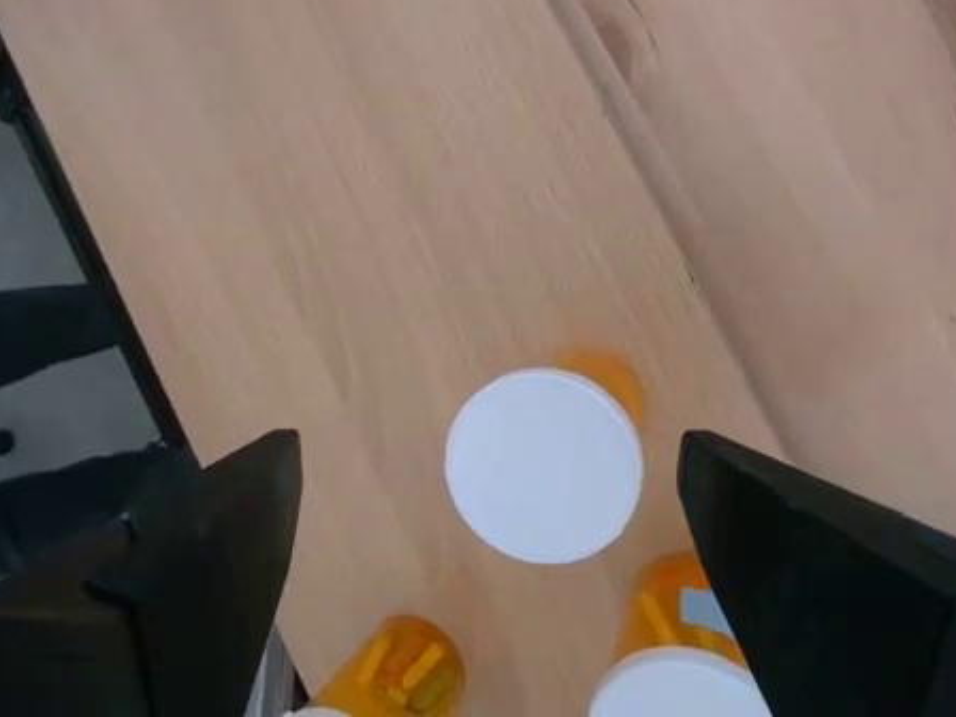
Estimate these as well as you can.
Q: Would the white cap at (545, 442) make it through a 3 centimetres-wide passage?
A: no
